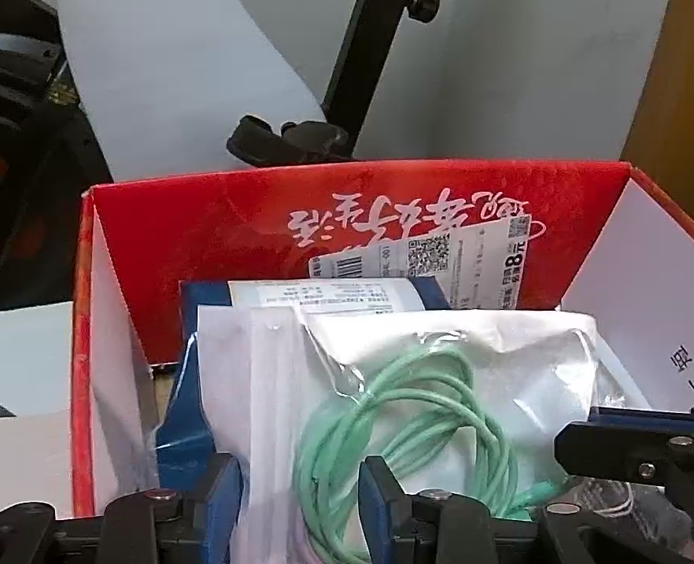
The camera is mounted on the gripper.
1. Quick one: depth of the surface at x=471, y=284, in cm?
About 33.8cm.
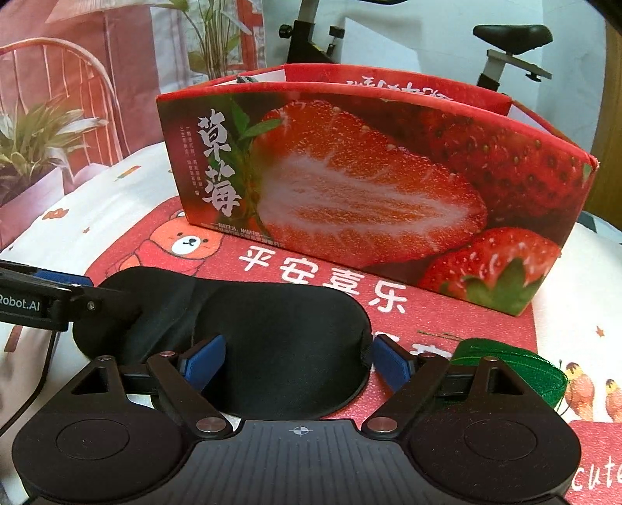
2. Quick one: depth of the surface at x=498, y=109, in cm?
About 23.9cm.
